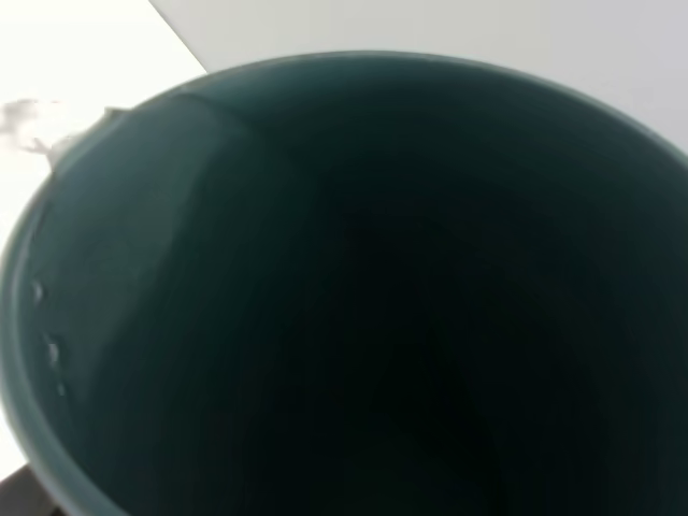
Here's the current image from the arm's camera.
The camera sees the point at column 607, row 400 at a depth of 4 inches.
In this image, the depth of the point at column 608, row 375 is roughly 5 inches.
